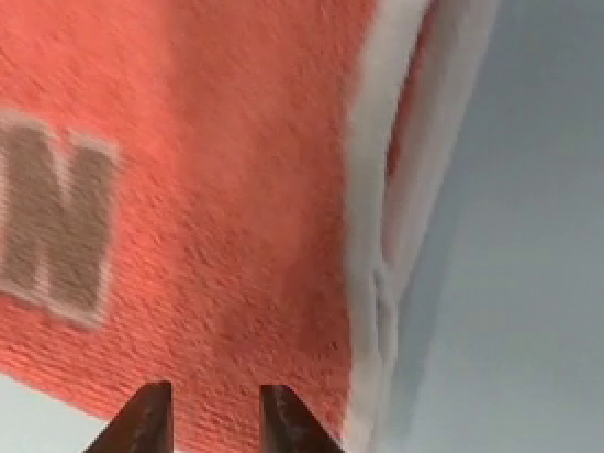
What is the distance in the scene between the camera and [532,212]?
159 millimetres

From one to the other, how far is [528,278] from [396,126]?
0.039 metres

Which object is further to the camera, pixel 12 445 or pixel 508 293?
pixel 12 445

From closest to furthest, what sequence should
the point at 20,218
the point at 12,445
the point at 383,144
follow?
the point at 383,144 → the point at 20,218 → the point at 12,445

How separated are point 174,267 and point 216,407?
3.1cm

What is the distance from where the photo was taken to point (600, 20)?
0.146m

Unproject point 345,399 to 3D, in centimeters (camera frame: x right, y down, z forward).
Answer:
(0.8, 3.3, 16.6)

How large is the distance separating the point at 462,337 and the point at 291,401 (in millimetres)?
49

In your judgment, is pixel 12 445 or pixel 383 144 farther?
pixel 12 445

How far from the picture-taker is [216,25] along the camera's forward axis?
0.153 meters

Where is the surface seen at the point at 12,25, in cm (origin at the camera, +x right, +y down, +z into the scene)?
(-5.7, -4.0, 17.0)

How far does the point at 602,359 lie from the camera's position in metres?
0.161

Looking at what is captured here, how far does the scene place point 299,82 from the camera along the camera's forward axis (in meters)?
0.151

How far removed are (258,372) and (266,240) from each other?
0.092ft

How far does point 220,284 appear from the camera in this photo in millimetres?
166

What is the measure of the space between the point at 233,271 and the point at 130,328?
0.030 meters

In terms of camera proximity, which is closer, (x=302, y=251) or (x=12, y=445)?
(x=302, y=251)

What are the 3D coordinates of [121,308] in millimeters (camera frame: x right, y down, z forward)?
(-38, 17, 178)

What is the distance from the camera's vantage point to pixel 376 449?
18.0 cm

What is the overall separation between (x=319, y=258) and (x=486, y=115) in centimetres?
3.8

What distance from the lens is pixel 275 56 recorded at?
0.496 feet

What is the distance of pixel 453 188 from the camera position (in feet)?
0.536

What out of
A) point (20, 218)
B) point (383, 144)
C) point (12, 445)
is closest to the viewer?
point (383, 144)
